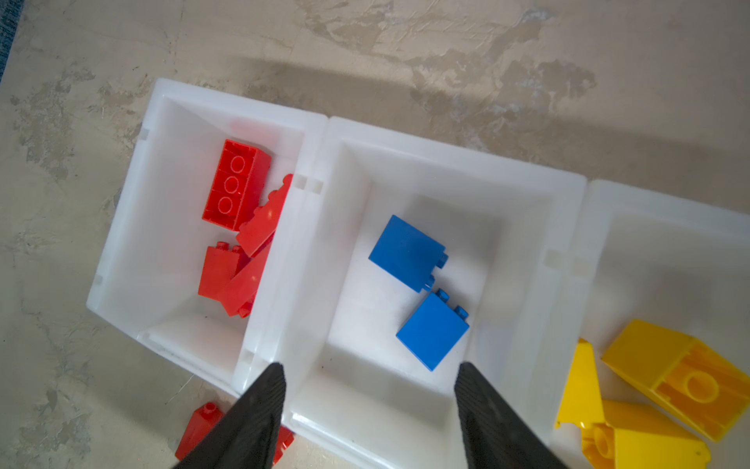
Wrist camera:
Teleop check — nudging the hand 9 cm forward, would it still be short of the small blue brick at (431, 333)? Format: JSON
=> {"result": false}
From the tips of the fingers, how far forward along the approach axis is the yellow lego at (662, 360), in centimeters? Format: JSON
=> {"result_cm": 2.6}
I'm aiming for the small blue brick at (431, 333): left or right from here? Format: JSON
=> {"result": "right"}
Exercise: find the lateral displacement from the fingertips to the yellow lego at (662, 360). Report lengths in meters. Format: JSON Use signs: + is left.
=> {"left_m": -0.146}
